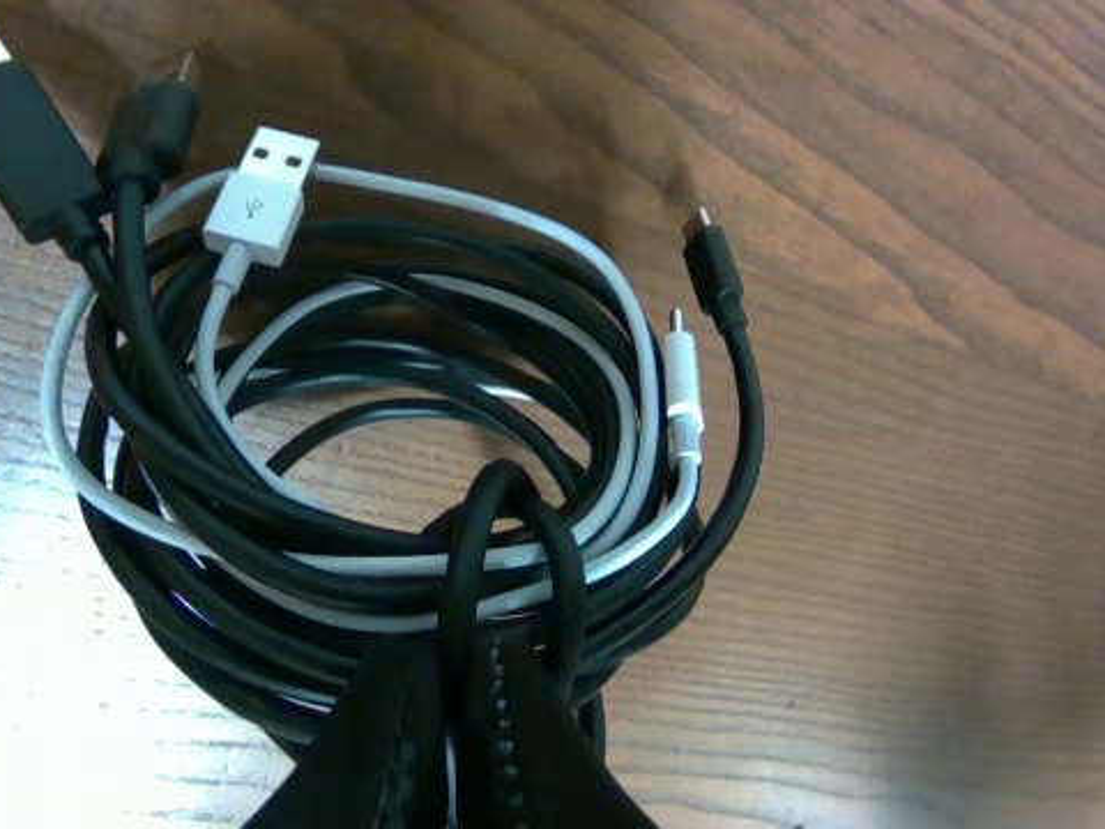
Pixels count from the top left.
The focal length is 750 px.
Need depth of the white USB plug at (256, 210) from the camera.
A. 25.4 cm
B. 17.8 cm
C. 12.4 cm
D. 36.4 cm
C. 12.4 cm
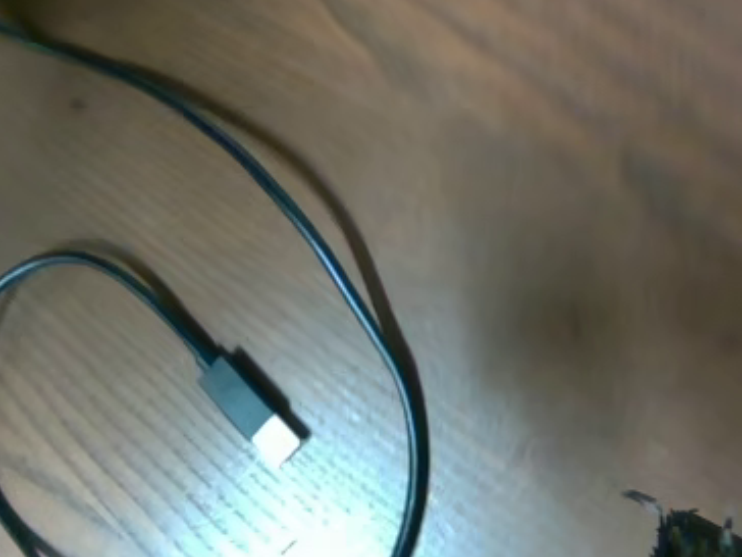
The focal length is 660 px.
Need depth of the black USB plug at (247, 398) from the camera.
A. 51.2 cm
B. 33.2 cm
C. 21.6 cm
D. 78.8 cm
C. 21.6 cm
